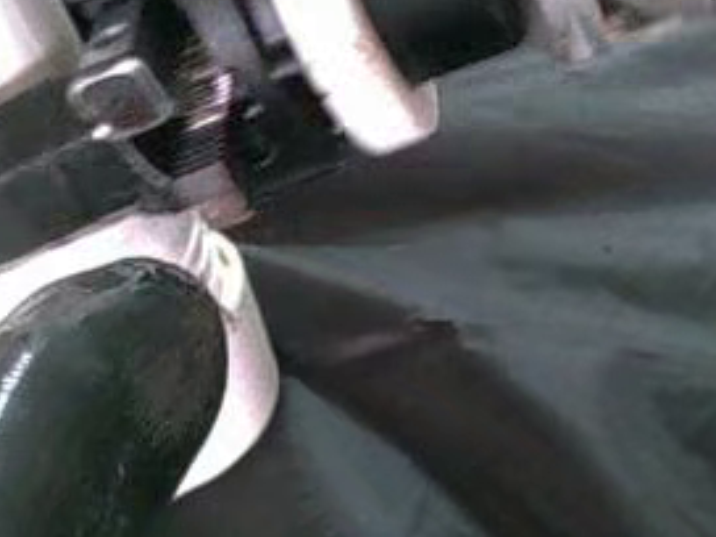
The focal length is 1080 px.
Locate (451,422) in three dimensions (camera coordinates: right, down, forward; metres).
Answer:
(0.024, 0.040, 0.276)

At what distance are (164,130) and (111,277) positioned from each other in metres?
0.073

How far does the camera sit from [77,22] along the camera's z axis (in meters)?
0.163

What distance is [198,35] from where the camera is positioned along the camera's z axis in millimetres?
159

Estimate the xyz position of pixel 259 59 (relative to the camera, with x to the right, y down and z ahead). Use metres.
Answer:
(-0.014, -0.031, 0.158)

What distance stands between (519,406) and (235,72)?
0.141 metres

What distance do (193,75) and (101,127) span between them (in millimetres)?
16

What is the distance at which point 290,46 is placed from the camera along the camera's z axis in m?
0.156

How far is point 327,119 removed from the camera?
6.50 inches

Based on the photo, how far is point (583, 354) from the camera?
27.6cm

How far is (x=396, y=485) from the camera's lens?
27.0 centimetres

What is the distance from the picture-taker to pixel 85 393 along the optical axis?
77 millimetres

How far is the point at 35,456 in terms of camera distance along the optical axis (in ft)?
0.228

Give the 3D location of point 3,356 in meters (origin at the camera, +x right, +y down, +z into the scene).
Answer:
(-0.025, 0.006, 0.077)

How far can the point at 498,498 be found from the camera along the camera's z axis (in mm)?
256
